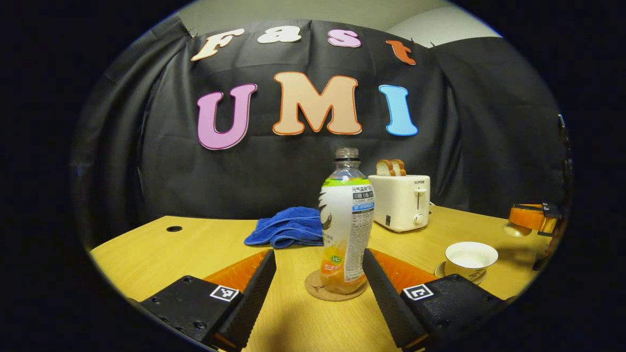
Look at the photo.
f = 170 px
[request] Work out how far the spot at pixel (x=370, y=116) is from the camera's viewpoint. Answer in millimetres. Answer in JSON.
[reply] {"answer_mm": 702}
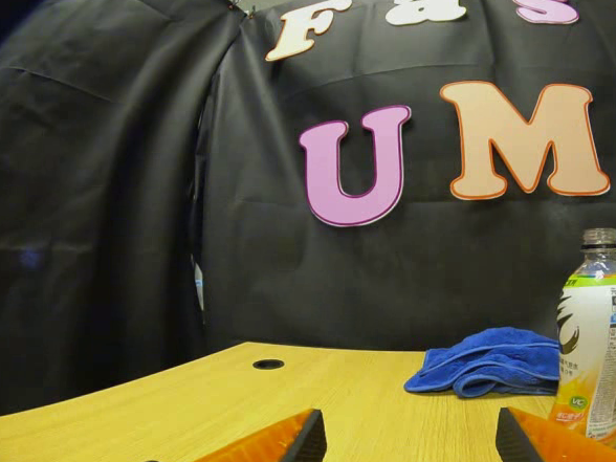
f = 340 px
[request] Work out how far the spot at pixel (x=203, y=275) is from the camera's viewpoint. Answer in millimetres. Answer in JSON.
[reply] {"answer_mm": 845}
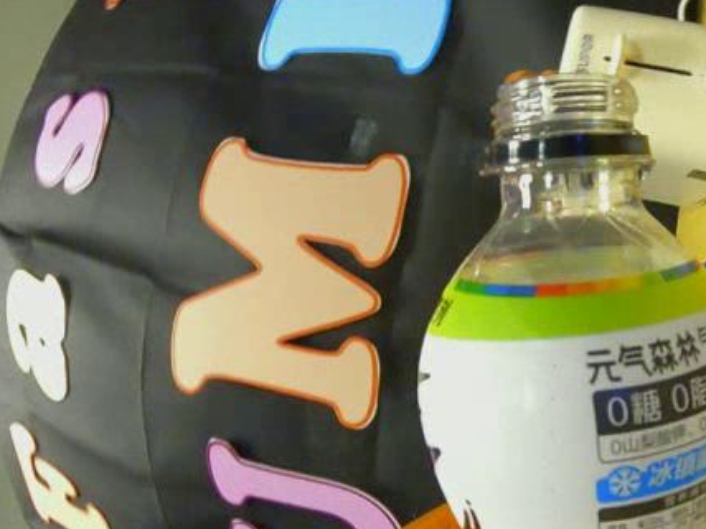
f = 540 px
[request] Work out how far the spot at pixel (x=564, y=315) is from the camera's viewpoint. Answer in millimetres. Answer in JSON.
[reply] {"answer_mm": 77}
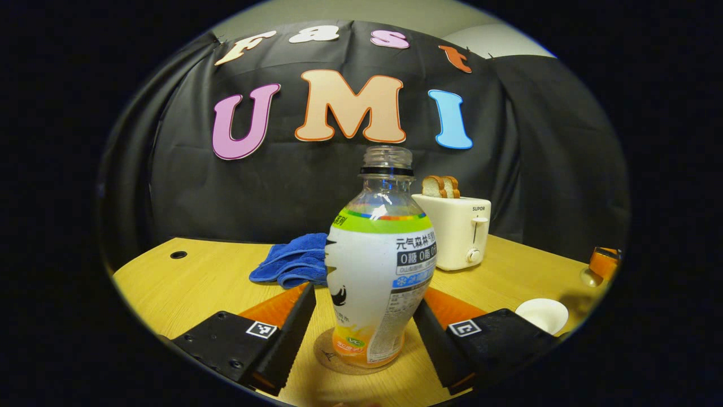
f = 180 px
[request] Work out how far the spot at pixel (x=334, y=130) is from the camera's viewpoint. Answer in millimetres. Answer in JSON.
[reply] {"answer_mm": 549}
